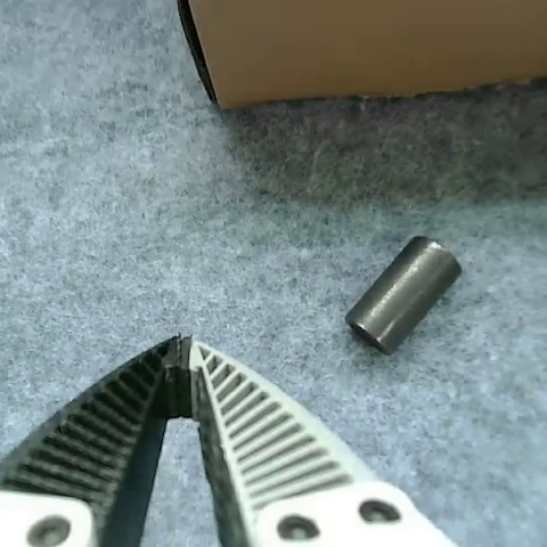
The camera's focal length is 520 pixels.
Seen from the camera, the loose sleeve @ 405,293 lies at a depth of 15.1 centimetres.
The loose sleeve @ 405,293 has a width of 1.6 centimetres.
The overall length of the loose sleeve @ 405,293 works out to 3.5 centimetres.
